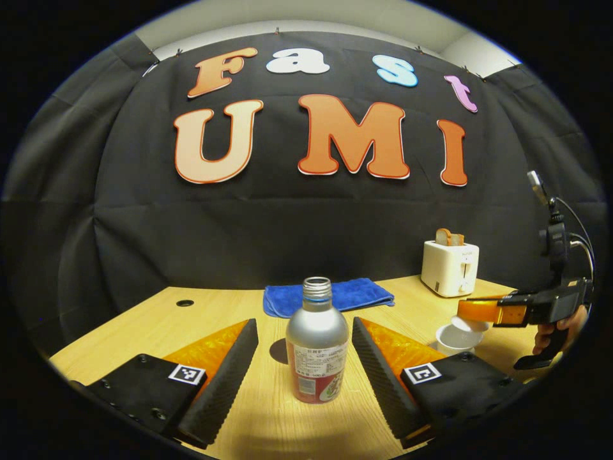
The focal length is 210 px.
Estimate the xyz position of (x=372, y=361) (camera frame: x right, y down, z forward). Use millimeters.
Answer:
(38, 84, 88)

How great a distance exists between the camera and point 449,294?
41.7 centimetres

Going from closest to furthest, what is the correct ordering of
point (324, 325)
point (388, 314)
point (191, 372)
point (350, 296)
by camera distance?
point (191, 372)
point (324, 325)
point (388, 314)
point (350, 296)

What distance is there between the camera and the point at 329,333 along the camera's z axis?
14.1 centimetres

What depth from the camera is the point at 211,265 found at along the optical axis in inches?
21.38

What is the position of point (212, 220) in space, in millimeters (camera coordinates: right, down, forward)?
(-258, -30, 518)

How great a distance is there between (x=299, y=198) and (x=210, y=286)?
1.326 ft

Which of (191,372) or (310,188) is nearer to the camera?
(191,372)

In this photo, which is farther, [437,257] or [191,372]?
[437,257]

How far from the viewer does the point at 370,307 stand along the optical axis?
0.414 metres

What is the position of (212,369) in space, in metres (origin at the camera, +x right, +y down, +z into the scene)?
(-0.046, 0.078, 0.070)

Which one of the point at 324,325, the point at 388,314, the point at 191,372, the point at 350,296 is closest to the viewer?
the point at 191,372

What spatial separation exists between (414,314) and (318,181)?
16.86 inches

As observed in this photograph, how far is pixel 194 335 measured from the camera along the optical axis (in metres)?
0.288

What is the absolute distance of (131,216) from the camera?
476mm

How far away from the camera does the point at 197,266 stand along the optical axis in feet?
1.778

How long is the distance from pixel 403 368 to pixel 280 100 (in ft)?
2.114

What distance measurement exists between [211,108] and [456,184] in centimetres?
82.8

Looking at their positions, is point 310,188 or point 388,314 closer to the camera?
point 388,314

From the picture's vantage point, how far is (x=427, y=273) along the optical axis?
1.766 feet

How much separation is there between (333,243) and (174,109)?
711 mm

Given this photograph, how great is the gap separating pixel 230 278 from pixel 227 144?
43.3cm

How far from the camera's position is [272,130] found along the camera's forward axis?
18.98 inches
